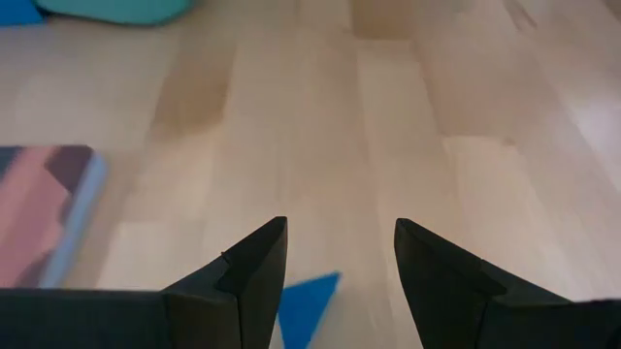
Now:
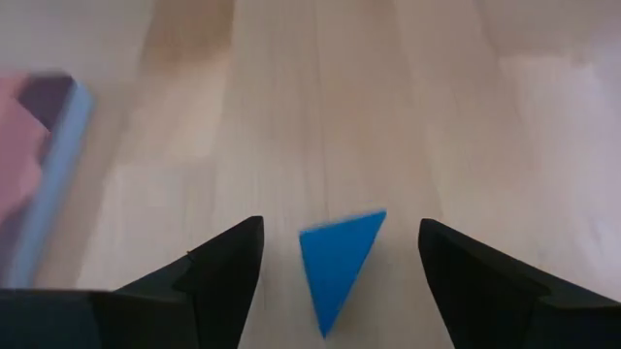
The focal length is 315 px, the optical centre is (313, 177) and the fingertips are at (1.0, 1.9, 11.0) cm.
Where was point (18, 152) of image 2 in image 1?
[43, 213]
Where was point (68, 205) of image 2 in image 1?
[80, 258]
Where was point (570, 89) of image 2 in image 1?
[499, 168]
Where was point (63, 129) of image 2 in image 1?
[82, 192]
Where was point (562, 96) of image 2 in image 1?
[492, 174]
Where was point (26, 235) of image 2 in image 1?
[44, 285]
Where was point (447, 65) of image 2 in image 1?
[399, 142]
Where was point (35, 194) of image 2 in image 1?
[55, 249]
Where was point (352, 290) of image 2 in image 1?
[313, 338]
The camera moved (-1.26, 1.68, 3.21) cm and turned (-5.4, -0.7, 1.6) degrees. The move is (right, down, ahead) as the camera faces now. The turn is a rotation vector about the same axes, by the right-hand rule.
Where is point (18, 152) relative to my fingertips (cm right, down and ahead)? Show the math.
Same point in image 1: (43, 213)
Lens distortion: small
Without the rotation = (43, 213) rotated by (5.4, 0.7, -1.6) degrees = (52, 190)
Shift in y = 190 - 152 = 38 px
Pixels from centre = 190 - 177 = 13 px
Depth = (focal length * move down - pixels from centre * move ahead) / shift = (315 * 1.68 - 13 * 3.21) / 38 = (529.2 - 41.73) / 38 = 487.47 / 38 = 12.8 cm
Right of the camera = (x - centre x) * depth / focal length = (18 - 313) * 12.8 / 315 = -12.0 cm
Down from the camera = (y - centre y) * depth / focal length = (152 - 177) * 12.8 / 315 = -1.0 cm
From the fingertips = (right, down, depth) - fingertips = (-12.0, -1.0, 12.8) - (1.0, 1.9, 11.0) = (-13.0, -2.9, 1.8) cm
Is that point where the fingertips would close? no
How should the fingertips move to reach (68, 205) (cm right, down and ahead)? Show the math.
Same point in image 1: (80, 258)
Lens distortion: small
Without the rotation = (80, 258) rotated by (5.4, 0.7, -1.6) degrees = (92, 233)
Shift in y = 233 - 205 = 28 px
Pixels from centre = 233 - 177 = 56 px
Depth = (focal length * move down - pixels from centre * move ahead) / shift = (315 * 1.68 - 56 * 3.21) / 28 = (529.2 - 179.76) / 28 = 349.44 / 28 = 12.5 cm
Right of the camera: about -9.9 cm
Down from the camera: about 1.1 cm
From the fingertips = (right, down, depth) - fingertips = (-9.9, 1.1, 12.5) - (1.0, 1.9, 11.0) = (-10.9, -0.8, 1.5) cm
Is that point where the fingertips would close? no
